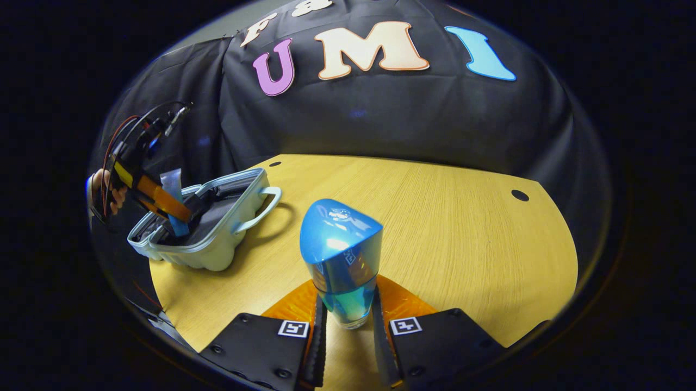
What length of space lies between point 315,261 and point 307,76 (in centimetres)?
67.6

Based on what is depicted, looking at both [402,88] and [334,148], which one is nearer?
[402,88]

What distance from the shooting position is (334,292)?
78 millimetres

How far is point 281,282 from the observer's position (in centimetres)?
19.7

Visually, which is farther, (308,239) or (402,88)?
(402,88)

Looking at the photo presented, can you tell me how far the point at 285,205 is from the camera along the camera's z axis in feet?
1.224

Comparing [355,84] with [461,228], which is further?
[355,84]

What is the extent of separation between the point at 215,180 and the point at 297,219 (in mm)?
328

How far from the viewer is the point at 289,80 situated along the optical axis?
48.1 centimetres

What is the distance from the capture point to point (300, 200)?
1.243 ft

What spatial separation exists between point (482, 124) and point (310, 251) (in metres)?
0.550

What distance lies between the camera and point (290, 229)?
294mm

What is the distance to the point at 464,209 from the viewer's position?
0.273 m

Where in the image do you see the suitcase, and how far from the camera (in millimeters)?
(217, 238), 189 millimeters

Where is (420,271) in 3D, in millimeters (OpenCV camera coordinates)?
(91, 100, 186)

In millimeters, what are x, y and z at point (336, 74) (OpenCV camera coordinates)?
(-32, -470, 419)

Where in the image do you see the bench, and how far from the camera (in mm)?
(462, 238), 215 mm

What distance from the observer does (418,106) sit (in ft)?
1.295

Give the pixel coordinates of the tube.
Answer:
[178, 227]

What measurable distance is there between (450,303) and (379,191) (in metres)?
0.285

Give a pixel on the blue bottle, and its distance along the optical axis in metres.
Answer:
(341, 261), 0.066 metres
